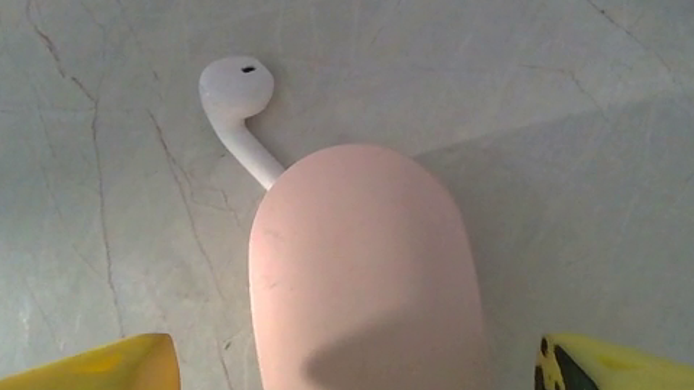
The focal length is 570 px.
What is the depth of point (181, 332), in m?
0.13
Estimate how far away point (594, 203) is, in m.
0.12
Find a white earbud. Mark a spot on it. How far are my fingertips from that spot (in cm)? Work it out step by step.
Where the fingertips would meet: pixel (355, 364), depth: about 9.3 cm
White earbud: pixel (235, 83), depth: about 12.8 cm
Ahead = object depth - fingertip depth = 12.8 - 9.3 = 3.5 cm
Right of the fingertips: about -2.6 cm
Down from the fingertips: about -5.0 cm
Distance = sqrt(ahead^2 + right^2 + down^2) = sqrt(3.5^2 + (-2.6)^2 + (-5.0)^2) = 6.6 cm
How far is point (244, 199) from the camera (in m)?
0.13
